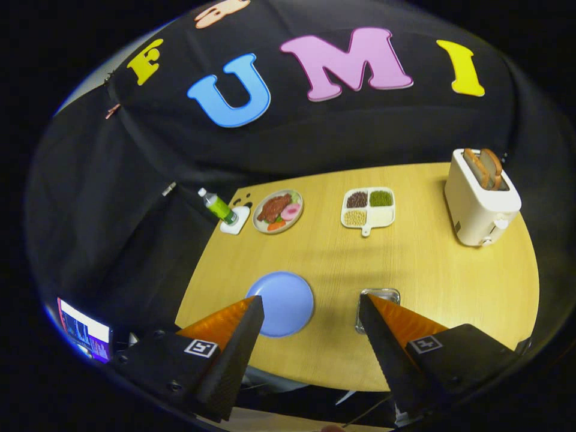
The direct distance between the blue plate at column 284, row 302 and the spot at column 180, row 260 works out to 34.8 inches.
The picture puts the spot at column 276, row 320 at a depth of 17.0 inches.
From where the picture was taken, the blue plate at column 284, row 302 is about 18.1 inches away.
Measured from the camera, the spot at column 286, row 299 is 18.3 inches away.
